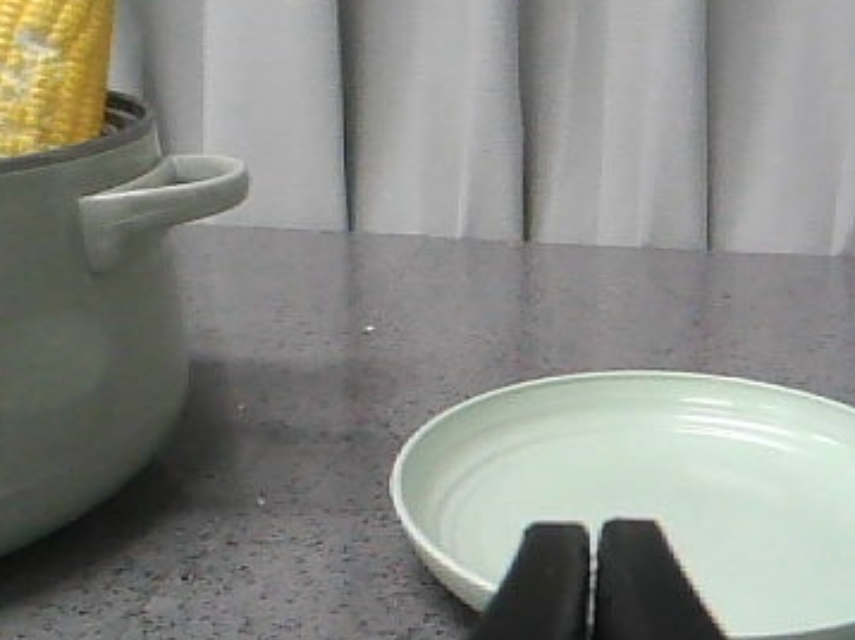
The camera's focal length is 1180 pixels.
[request] Is the right half of the image free of the pot located at (10, 359)?
[reply] yes
[request] Pulling the green plate located at (817, 526) toward the side edge of the photo it's farthest from: right or left?
[reply] left
